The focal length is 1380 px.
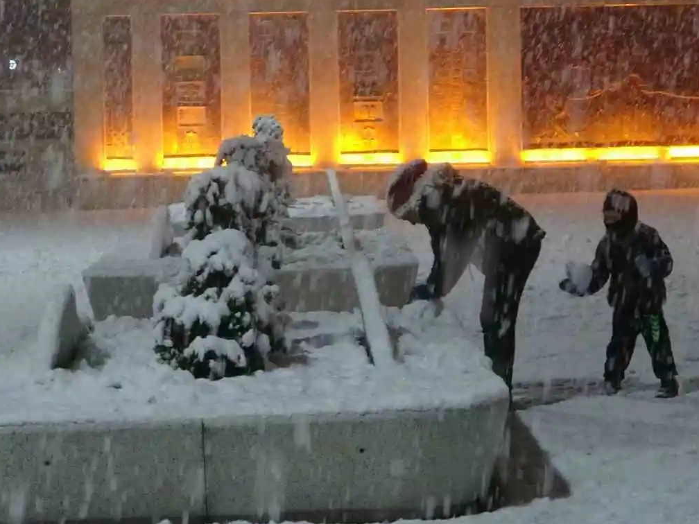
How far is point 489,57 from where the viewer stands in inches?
1040

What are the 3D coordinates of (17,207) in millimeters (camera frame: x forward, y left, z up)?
(27775, 6691, 1098)

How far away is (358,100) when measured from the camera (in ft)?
86.7

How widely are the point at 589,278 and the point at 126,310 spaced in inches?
146

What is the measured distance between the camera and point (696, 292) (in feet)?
41.8

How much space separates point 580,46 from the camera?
2644 cm

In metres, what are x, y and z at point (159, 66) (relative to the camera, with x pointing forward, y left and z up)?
(26.03, 3.57, 3.68)

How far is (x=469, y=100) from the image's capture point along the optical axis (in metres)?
26.6

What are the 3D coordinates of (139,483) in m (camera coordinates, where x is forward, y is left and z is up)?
(5.61, 0.85, -0.90)

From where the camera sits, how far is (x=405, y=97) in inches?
1033

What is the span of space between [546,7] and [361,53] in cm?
360

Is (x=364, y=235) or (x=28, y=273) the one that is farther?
(x=28, y=273)

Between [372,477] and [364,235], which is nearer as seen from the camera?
[372,477]

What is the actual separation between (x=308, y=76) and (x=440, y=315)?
18.8m

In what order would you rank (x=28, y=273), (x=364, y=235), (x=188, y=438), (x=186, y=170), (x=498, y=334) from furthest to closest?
1. (x=186, y=170)
2. (x=28, y=273)
3. (x=364, y=235)
4. (x=498, y=334)
5. (x=188, y=438)

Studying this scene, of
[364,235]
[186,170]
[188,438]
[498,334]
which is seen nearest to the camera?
[188,438]

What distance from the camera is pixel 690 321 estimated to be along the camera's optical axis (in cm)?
1111

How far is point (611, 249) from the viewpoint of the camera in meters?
8.15

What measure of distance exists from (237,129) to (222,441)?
68.2ft

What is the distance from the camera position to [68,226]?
2254 centimetres

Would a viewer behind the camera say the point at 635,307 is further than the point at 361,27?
No

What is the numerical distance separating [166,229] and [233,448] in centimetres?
688

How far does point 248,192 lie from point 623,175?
2019cm
